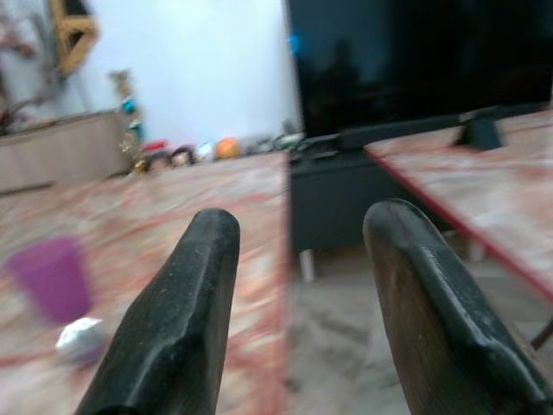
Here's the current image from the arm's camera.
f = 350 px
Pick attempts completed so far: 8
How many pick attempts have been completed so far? So far, 8 pick attempts have been completed.
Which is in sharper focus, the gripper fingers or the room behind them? The gripper fingers are in sharper focus, while the room behind them is blurry.
How far off is the cup at <52, 276> from pixel <284, 188>? Use mm. Just the number. 433
From where this photo was taken, how far away is pixel <66, 233>? Use mm. Just the number. 672
I want to know how far the cup at <52, 276> is from the camera. Use mm. Just the number. 367
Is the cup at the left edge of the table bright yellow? No, it's purple.
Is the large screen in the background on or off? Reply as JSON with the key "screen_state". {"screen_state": "off"}
